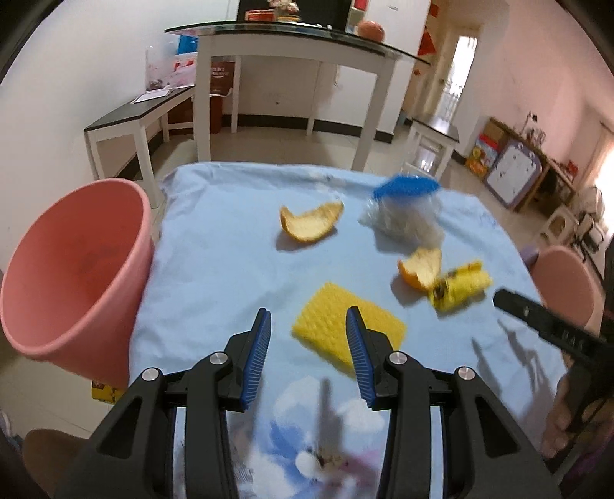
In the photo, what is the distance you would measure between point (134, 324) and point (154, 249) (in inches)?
2.80

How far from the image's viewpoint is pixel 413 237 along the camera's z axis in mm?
241

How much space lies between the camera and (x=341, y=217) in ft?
0.882

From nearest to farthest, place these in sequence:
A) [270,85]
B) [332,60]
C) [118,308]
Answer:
[118,308] → [332,60] → [270,85]

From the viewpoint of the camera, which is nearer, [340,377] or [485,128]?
[340,377]

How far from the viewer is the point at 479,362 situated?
16.1cm

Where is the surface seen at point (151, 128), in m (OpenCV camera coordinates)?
(-1.071, -0.852, 1.179)

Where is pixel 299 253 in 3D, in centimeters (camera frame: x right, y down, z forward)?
(-0.8, 0.0, 22.2)

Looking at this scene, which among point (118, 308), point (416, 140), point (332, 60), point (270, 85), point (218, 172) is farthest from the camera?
point (416, 140)

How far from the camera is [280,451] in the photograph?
4.27 inches

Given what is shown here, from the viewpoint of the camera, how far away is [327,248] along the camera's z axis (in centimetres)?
23.2

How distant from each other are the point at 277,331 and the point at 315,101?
1.928m

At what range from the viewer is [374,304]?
0.602ft

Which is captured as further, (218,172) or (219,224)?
(218,172)

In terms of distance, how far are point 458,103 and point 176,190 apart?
3.188m

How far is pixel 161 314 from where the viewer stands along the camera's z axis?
0.147 meters

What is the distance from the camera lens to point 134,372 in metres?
0.115

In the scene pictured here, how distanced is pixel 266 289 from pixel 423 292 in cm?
14.9

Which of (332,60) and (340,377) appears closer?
(340,377)

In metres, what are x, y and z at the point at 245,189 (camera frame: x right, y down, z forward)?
(-0.075, -0.077, 0.271)

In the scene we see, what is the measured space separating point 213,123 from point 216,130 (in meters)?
0.065

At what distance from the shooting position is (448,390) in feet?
0.201

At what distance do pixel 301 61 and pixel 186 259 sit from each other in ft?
6.162
